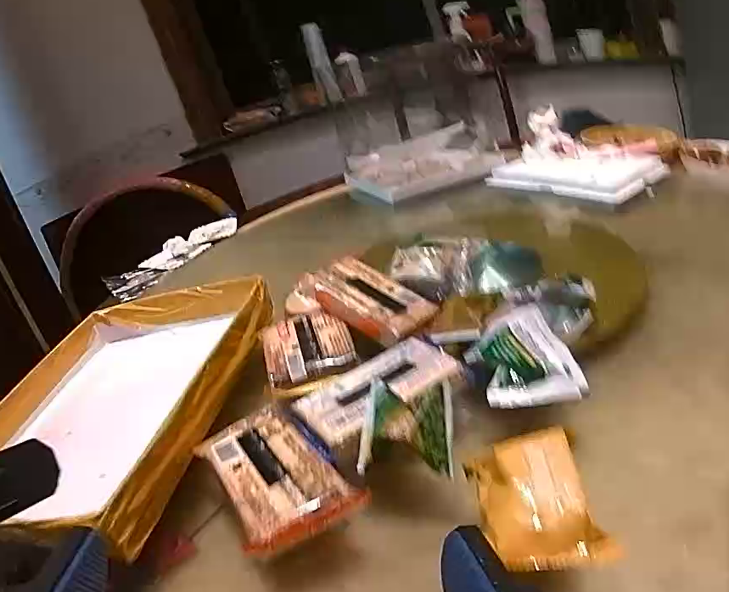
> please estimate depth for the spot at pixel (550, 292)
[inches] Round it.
16
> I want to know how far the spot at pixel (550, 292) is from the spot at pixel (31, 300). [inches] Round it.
70
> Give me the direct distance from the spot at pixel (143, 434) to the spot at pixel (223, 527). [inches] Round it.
5
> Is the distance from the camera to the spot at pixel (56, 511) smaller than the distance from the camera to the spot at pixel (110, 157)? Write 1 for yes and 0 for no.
1
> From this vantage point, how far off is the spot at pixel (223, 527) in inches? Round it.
13
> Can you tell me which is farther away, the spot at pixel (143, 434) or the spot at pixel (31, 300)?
spot at pixel (31, 300)
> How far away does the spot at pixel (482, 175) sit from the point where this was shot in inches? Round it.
34
